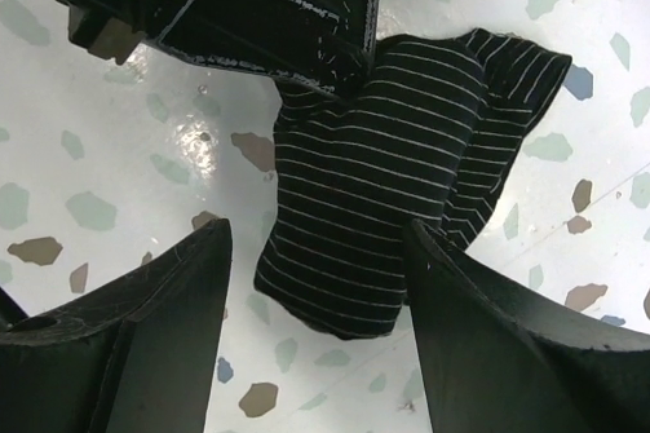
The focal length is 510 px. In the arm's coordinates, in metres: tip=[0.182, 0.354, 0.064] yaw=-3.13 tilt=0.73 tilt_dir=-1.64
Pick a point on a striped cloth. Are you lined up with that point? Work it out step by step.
Striped cloth: pixel (421, 147)
Going straight down, the gripper lands at: (311, 218)
Offset right in the image ≈ 0.034 m
Offset up in the image ≈ 0.023 m
Image right, in the arm's axes = (cos(yaw), sin(yaw)) = (cos(-3.13), sin(-3.13)) = (-1.000, -0.012)
Image up, in the arm's axes = (-sin(yaw), cos(yaw)) = (0.012, -1.000)
Move = offset right * image right + offset up * image up = 0.034 * (-1.000, -0.012) + 0.023 * (0.012, -1.000) = (-0.034, -0.023) m
New position = tip + move = (0.182, 0.354) + (-0.034, -0.023) = (0.148, 0.331) m
Distance to move = sqrt((-0.034)^2 + (-0.023)^2) = 0.041 m
Lined up (within 0.02 m)? 0.041 >= 0.02, so no
